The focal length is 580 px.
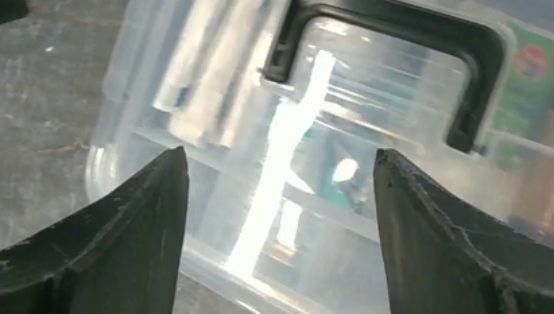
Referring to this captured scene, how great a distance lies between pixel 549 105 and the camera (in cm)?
17.3

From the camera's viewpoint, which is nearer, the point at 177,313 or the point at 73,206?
the point at 177,313

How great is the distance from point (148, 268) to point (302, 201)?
107mm

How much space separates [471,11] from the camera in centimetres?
18.5

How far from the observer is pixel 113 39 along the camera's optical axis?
0.42 meters

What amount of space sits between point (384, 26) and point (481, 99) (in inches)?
1.62

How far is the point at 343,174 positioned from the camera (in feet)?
0.68

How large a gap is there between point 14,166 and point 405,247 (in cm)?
41.5

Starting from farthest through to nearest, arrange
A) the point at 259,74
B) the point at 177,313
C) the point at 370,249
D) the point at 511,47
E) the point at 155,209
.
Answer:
the point at 177,313, the point at 259,74, the point at 370,249, the point at 511,47, the point at 155,209

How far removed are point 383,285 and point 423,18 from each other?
0.09m

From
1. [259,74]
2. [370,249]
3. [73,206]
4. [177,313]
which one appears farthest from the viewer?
[73,206]

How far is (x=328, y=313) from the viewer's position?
0.21 m

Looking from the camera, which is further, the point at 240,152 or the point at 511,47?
the point at 240,152

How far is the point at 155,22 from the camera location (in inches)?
9.64

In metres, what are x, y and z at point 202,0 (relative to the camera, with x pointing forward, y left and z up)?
(0.234, 0.030, 0.064)

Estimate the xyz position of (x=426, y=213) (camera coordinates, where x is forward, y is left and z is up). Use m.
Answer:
(0.099, -0.025, -0.009)

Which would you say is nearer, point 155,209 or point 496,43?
point 155,209

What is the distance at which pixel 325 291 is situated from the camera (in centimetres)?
20.9

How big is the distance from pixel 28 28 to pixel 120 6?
0.09 meters

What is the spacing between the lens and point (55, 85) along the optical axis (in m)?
0.45

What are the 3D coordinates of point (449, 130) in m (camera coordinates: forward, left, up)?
(0.186, -0.055, 0.009)

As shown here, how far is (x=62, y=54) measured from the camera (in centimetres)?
44.5

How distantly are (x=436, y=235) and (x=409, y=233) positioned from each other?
2.1 centimetres
